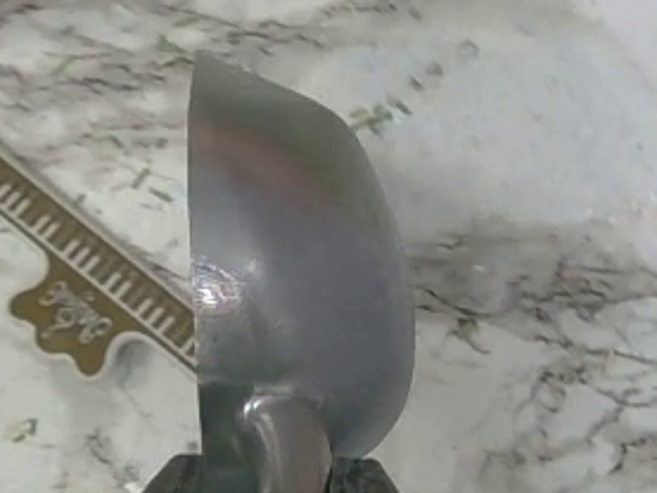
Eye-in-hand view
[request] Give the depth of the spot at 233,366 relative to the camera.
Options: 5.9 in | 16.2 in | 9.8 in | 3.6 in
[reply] 5.9 in
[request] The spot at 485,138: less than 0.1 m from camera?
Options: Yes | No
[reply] No
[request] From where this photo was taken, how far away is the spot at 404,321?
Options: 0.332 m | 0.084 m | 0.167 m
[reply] 0.167 m
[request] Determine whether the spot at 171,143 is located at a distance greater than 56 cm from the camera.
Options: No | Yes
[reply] No
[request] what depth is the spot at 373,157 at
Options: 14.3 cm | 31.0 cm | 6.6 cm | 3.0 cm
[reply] 31.0 cm
